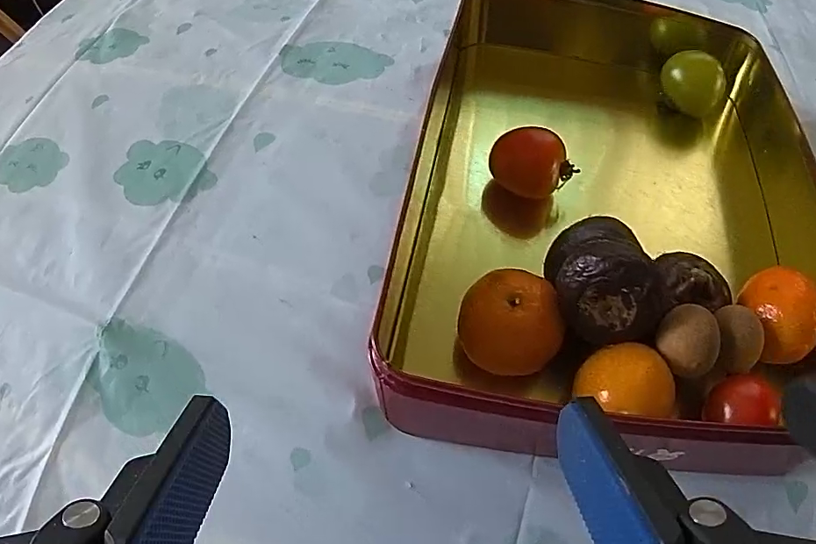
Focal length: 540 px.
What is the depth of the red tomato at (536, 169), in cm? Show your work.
Physical size ~ 3.1 cm
Opposite edges: (505, 133), (554, 190)
Apparent size = sqrt((554 - 505)**2 + (190 - 133)**2) = 75 px
Distance = focal length * physical size / apparent size = 540 * 3.1 / 75 = 22.3 cm
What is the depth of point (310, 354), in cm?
19.8
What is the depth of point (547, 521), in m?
0.16
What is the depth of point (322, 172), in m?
0.25
